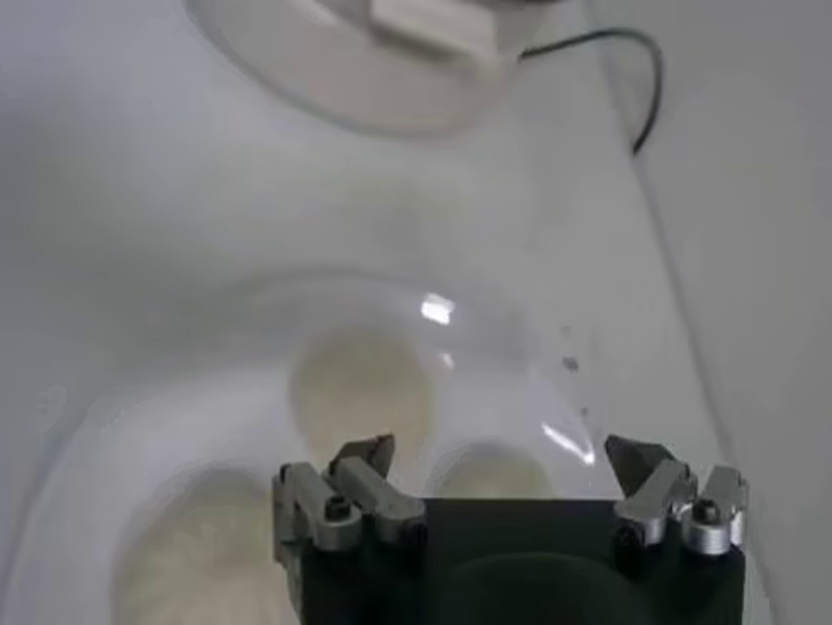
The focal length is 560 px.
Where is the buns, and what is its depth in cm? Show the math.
Pixel: (364, 389)
Edges: (290, 393), (433, 399)
Span in the image = sqrt((433 - 290)^2 + (399 - 393)^2) = 143 px
Real span ≈ 8.5 cm
Distance = focal length * real span / span in the image = 560 * 8.5 / 143 = 33.3 cm
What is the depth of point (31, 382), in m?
0.269
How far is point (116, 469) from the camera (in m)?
0.259
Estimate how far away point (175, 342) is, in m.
0.287
